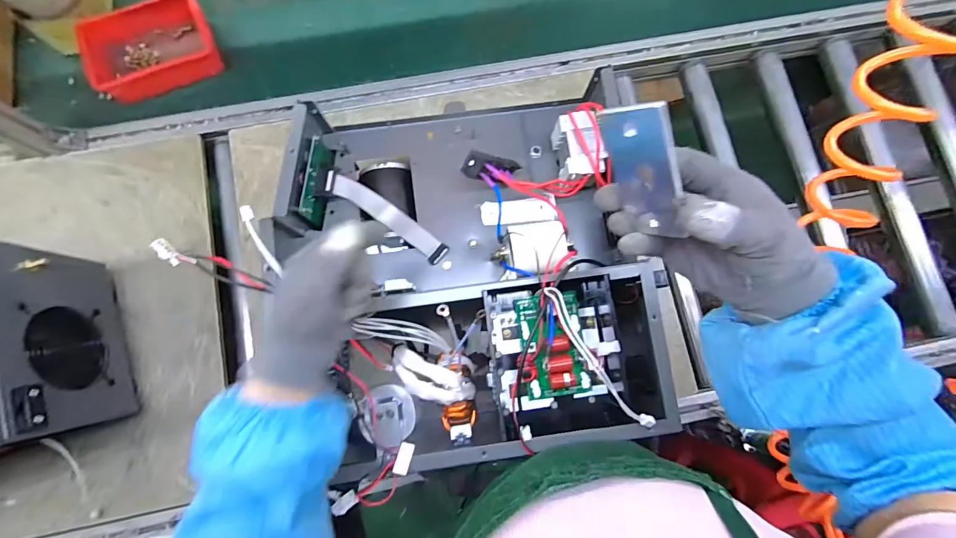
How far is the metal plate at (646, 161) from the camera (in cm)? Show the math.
Edge pixels: (633, 104), (657, 236)
True size ≈ 8.4 cm
Size in the image = √((657 - 633)² + (236 - 104)²) = 134 px
Focal length ≈ 410 px
Distance = focal length · true size / size in the image = 410 · 8.4 / 134 = 25.7 cm
